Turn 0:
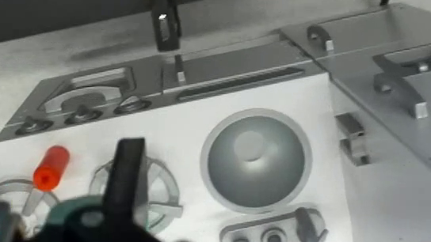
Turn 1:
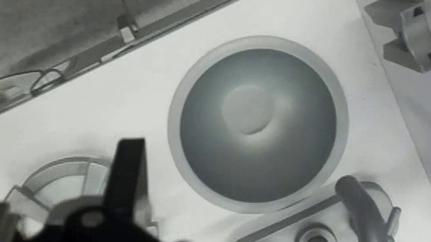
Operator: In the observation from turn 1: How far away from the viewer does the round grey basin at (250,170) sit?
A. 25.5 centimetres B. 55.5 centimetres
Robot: B.
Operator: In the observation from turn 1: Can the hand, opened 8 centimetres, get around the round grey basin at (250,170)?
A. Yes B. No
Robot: B.
